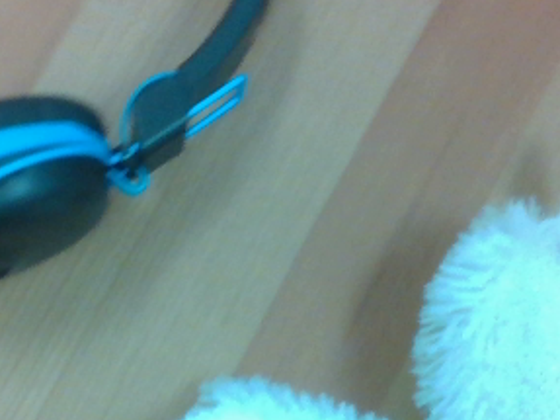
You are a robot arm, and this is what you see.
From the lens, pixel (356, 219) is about 0.370 meters away.
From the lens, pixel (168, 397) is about 0.348 meters away.
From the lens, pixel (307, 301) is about 0.362 meters away.
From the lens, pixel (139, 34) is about 0.370 meters away.
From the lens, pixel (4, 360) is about 0.344 meters away.
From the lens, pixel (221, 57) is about 0.338 meters away.
